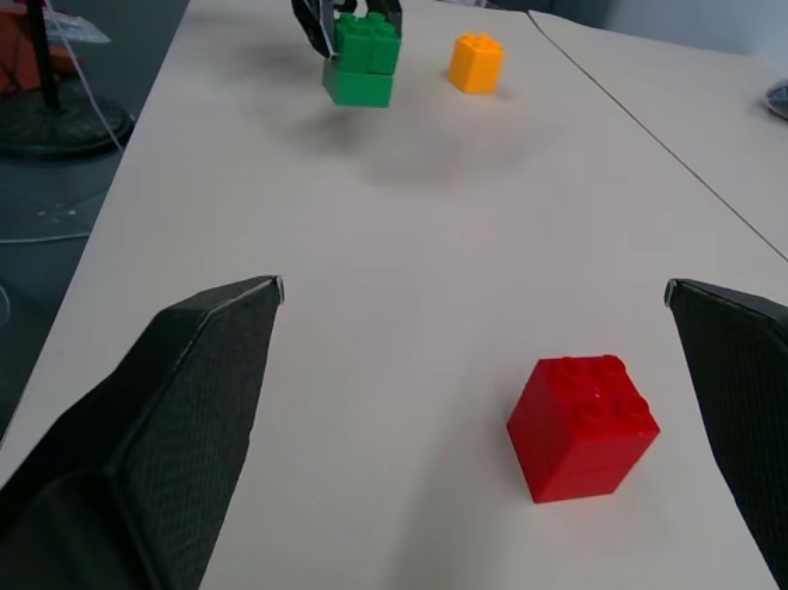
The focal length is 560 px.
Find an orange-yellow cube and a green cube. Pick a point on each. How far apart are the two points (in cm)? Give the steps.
Orange-yellow cube: at (478, 56), depth ≈ 43.7 cm
Green cube: at (351, 88), depth ≈ 32.4 cm
Gap across the image ≈ 10.1 cm
Depth gap = 43.7 − 32.4 = 11.3 cm
Straight-line distance = √(gap across the image² + depth gap²) = √(10.1² + 11.3²) = 15.2 cm
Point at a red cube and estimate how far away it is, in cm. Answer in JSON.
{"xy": [581, 425], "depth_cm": 16.2}
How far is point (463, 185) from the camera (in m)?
0.337
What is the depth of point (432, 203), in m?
0.313
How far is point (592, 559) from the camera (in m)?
0.169
